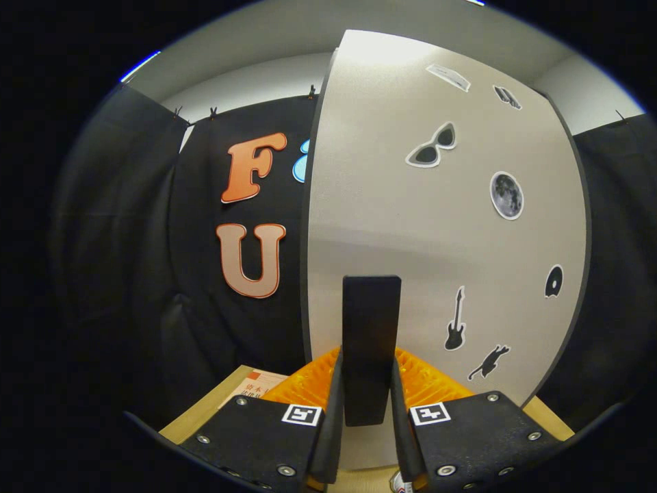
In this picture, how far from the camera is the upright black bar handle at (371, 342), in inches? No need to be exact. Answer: Around 5 inches
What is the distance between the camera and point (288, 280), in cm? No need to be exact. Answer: Around 72 centimetres
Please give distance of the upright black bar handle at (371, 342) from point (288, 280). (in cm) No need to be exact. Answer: Around 62 centimetres
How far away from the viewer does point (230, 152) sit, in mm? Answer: Around 786 millimetres
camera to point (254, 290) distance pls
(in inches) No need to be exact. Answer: Around 29 inches
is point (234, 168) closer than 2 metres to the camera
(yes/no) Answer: Yes
